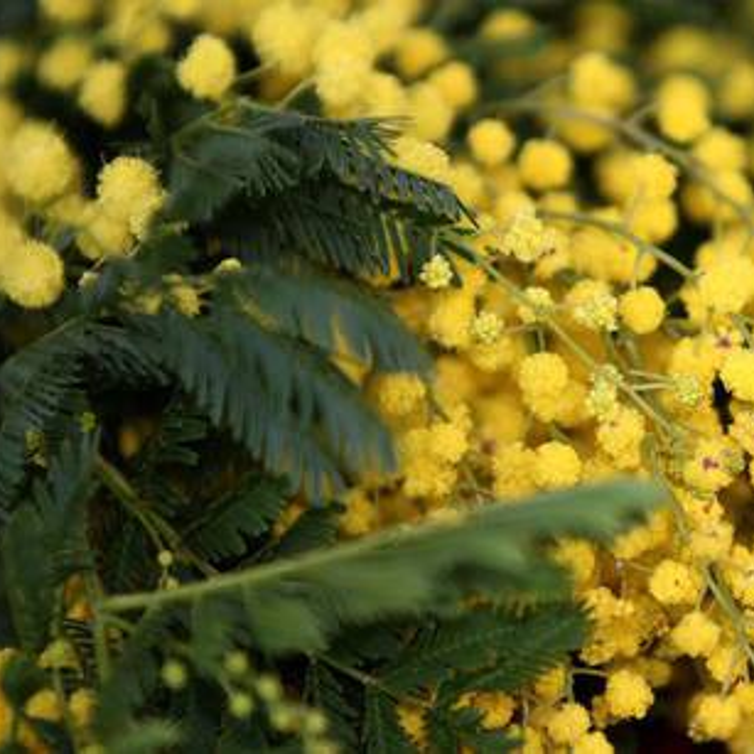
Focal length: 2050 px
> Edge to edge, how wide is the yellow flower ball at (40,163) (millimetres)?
11mm.
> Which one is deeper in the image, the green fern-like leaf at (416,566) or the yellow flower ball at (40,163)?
The yellow flower ball.
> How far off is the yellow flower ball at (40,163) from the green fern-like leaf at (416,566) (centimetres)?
8.7cm.
